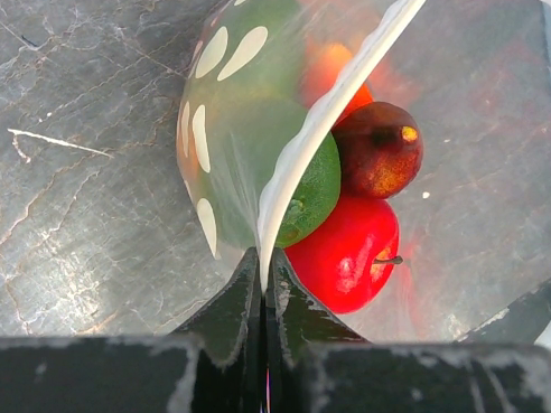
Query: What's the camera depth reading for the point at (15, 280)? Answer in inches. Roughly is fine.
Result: ~12 inches.
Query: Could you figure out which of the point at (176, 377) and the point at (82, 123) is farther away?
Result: The point at (82, 123).
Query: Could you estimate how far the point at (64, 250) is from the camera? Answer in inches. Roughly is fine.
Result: ~12 inches.
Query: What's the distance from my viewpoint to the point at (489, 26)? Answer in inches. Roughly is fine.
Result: ~16 inches.
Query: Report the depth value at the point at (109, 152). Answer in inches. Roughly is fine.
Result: ~12 inches.
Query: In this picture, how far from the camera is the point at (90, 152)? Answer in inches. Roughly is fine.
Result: ~12 inches.
